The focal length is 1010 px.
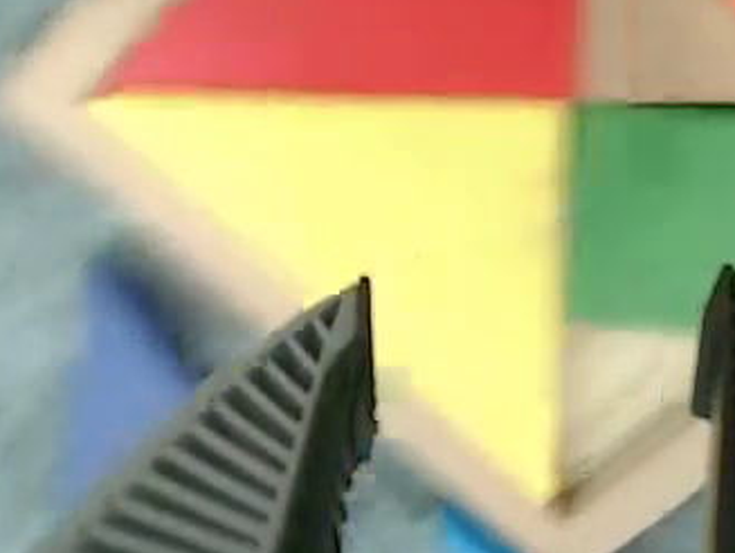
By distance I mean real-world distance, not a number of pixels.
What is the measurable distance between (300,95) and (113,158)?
0.098 feet

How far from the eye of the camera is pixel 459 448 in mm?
168

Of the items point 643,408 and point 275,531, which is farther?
point 643,408

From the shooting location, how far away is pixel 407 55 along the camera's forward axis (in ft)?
0.467

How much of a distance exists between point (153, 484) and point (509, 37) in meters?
0.078

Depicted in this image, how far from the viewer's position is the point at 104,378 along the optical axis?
17.1 cm

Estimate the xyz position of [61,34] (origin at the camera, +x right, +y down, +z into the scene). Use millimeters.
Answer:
(-43, -35, 148)

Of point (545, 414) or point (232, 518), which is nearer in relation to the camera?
point (232, 518)

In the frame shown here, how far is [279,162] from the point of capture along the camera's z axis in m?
0.152

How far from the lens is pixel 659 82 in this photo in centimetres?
14.0

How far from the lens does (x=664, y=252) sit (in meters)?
0.150

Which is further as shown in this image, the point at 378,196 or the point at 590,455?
the point at 590,455

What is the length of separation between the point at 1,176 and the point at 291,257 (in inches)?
1.89

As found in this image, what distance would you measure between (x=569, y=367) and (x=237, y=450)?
0.082 m

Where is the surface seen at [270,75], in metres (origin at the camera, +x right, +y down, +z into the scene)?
(-0.014, -0.029, 0.146)

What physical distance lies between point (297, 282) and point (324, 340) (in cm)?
4.9

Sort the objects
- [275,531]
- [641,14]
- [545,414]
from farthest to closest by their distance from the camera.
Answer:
1. [545,414]
2. [641,14]
3. [275,531]

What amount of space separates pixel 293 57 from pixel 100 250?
49 mm

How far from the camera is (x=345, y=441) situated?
4.42 inches

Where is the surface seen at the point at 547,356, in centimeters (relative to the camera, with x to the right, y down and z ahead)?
(2.8, 1.3, 16.0)

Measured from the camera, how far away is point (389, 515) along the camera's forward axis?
185 millimetres

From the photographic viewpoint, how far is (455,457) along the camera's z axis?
0.169 m

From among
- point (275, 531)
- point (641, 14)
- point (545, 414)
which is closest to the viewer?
point (275, 531)
